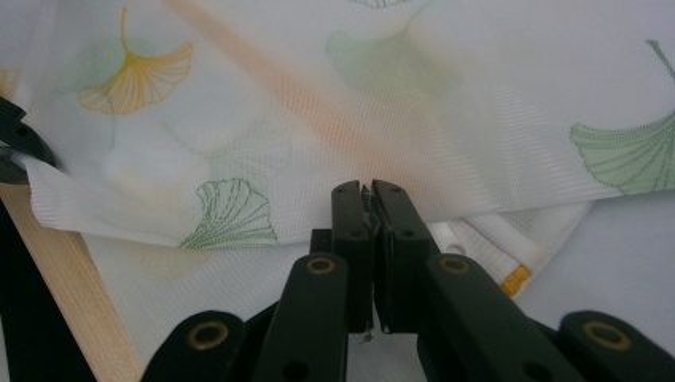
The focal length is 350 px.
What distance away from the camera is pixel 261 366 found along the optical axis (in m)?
0.047

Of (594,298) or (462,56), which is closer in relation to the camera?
(594,298)

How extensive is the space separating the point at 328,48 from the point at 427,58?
4.0cm

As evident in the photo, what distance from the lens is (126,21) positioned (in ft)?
0.545

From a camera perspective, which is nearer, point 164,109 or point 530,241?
point 530,241

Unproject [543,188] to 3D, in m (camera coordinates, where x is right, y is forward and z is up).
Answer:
(0.056, 0.092, 0.001)

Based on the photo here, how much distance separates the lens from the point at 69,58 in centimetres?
16.9

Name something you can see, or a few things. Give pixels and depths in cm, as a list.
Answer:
- cloth (335,104): 13.1 cm

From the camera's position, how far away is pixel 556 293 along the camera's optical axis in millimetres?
96

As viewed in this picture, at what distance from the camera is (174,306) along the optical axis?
0.319ft

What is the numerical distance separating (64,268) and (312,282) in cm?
14.6

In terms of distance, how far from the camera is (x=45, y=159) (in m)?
0.136

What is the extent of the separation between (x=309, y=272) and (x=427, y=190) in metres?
0.046

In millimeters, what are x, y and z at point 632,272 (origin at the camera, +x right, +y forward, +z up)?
(82, 95, -23)

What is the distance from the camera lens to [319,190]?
11.5cm

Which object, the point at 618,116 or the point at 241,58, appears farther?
the point at 241,58

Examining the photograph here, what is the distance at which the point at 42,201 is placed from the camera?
113mm
